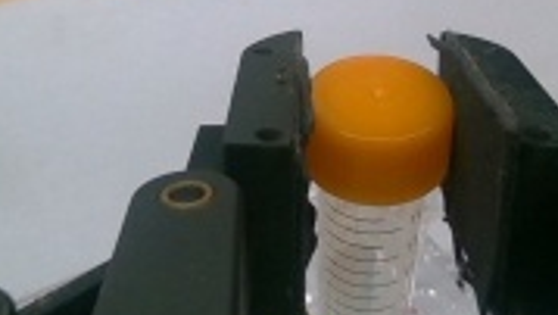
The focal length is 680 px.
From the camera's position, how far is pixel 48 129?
313 millimetres

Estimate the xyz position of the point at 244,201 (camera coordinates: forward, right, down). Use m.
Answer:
(0.080, -0.004, 0.005)

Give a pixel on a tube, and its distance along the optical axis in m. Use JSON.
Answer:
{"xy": [375, 222], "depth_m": 0.093}

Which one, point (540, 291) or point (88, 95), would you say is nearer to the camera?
point (540, 291)

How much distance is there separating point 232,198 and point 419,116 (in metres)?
0.034

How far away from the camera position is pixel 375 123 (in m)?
0.092

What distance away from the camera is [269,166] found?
3.10 inches

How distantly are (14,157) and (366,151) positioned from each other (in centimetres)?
24.5

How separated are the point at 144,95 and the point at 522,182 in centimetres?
27.2

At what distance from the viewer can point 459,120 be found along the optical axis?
9.4 cm

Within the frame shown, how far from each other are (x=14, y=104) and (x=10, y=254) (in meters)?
0.090

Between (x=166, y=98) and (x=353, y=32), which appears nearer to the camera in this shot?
(x=166, y=98)

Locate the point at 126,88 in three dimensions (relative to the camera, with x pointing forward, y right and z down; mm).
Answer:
(334, -75, -34)

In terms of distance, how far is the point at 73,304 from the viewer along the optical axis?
0.072 meters

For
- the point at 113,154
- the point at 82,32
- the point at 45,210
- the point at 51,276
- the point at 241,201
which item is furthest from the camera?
the point at 82,32

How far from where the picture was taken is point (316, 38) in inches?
14.33

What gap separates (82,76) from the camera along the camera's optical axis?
34.1cm

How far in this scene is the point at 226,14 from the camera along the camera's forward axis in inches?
14.98
